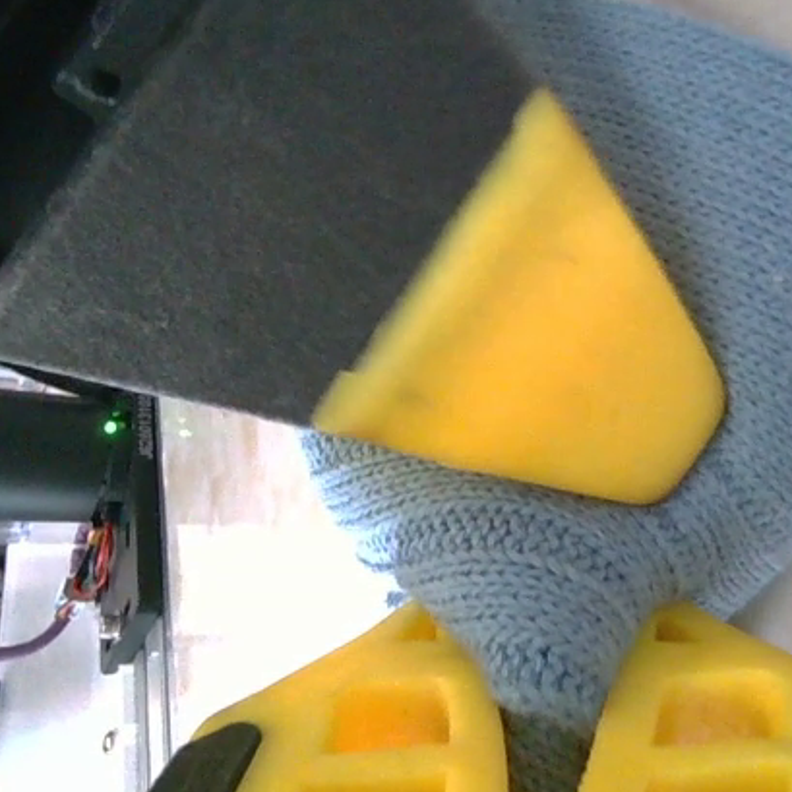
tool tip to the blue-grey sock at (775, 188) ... 6 centimeters
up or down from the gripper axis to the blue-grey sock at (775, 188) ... up
